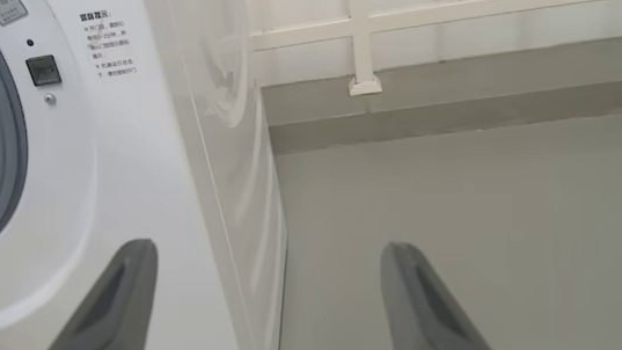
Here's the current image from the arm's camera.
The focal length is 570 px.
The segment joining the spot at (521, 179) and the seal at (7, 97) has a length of 33in.
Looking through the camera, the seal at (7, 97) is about 16in away.
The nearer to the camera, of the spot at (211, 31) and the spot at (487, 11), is the spot at (211, 31).
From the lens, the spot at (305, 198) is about 40in away.
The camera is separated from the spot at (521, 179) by 39in.
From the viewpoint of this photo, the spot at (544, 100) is 44in away.
